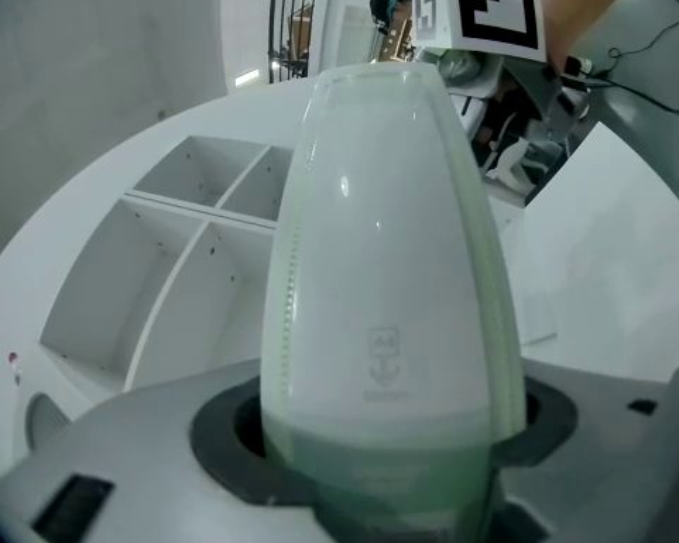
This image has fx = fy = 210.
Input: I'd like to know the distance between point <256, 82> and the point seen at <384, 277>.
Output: approximately 5495 millimeters
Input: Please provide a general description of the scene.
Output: A grey gripper with dark fittings is positioned around a glossy, pale object with greenish edges in the centre of the view. White open compartments stand on a white surface to the left, while a card with a black and white pattern, cables and assorted items appear towards the upper right.
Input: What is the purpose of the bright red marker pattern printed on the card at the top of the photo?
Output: The pattern on the card is black and white rather than red, and its purpose cannot be determined from the photo alone.
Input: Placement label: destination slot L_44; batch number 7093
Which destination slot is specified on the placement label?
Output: Slot L_44
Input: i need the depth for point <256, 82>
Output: approximately 3455 millimeters
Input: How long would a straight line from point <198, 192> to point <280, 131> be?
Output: approximately 604 millimeters
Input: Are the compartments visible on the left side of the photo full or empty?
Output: Empty
